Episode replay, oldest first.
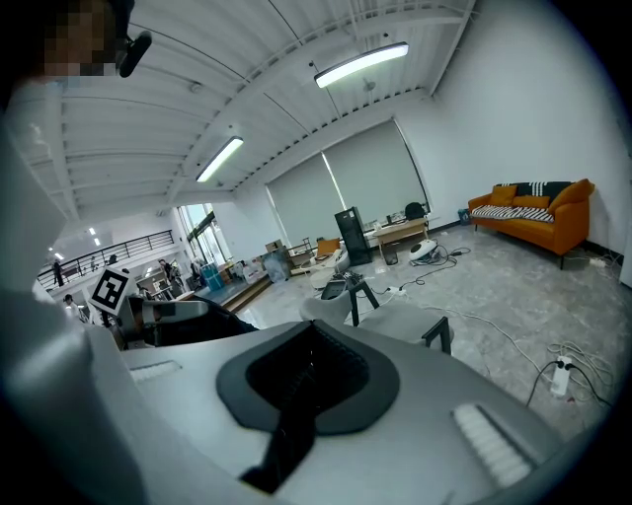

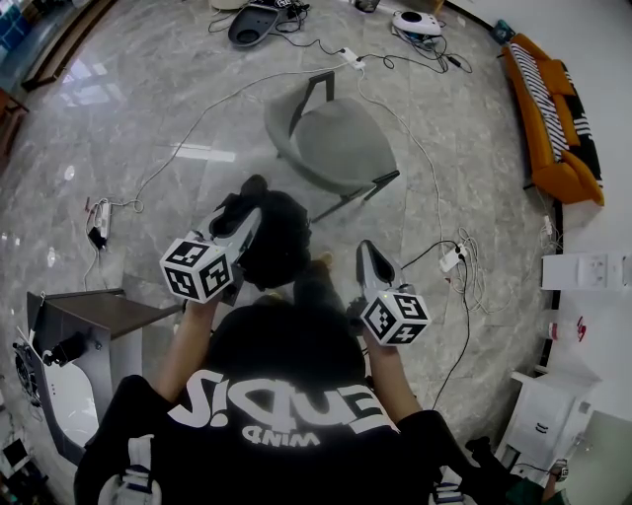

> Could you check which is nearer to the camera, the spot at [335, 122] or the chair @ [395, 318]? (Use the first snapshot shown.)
chair @ [395, 318]
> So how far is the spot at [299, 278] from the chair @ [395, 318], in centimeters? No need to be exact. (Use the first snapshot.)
278
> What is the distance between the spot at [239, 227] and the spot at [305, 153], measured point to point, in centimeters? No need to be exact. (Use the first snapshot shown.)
289
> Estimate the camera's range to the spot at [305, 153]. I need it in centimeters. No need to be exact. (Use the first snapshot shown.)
298
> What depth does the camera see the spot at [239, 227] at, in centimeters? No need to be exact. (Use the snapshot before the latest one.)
431
